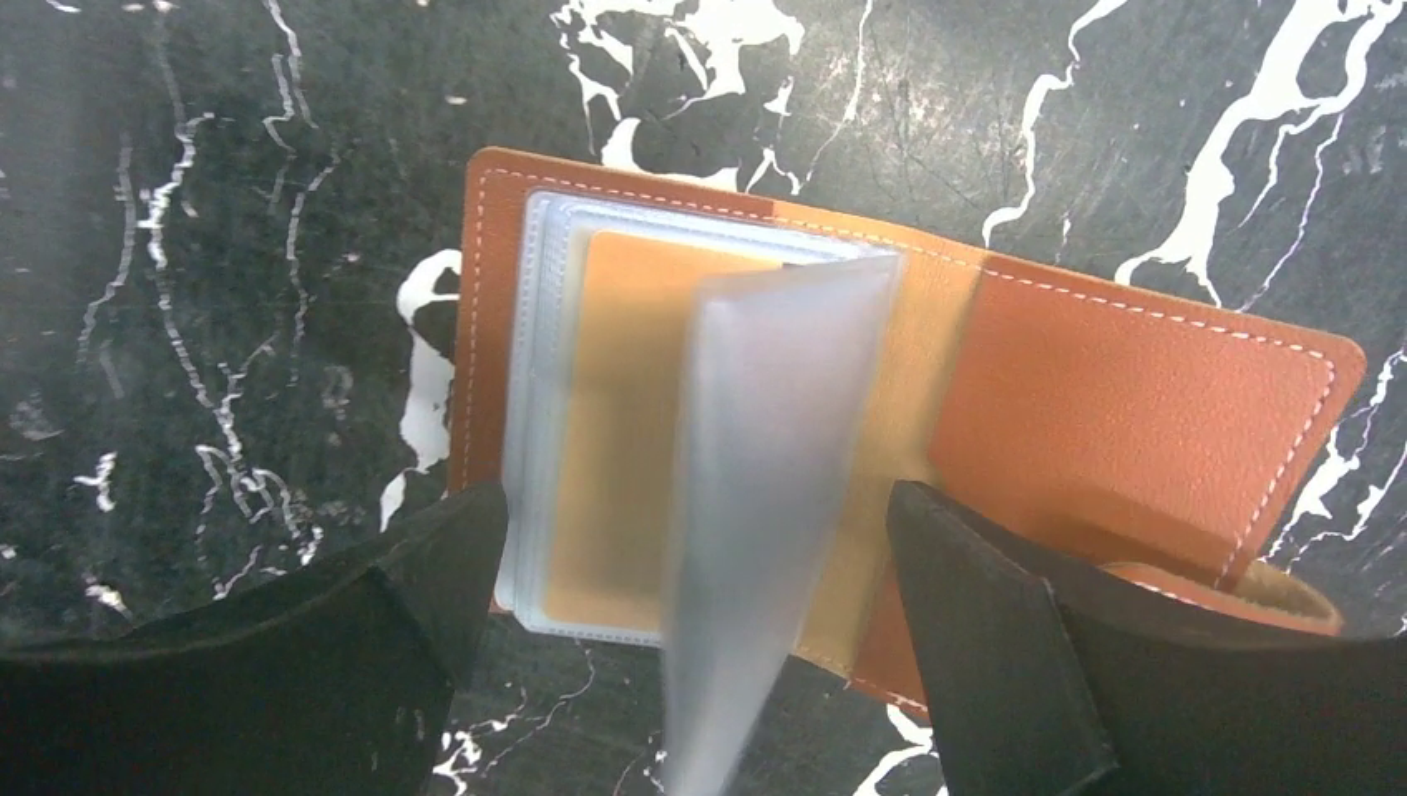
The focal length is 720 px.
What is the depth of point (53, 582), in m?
0.178
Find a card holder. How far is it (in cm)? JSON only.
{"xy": [1105, 407], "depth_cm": 13.0}
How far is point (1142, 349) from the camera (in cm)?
12.5
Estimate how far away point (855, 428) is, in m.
0.143
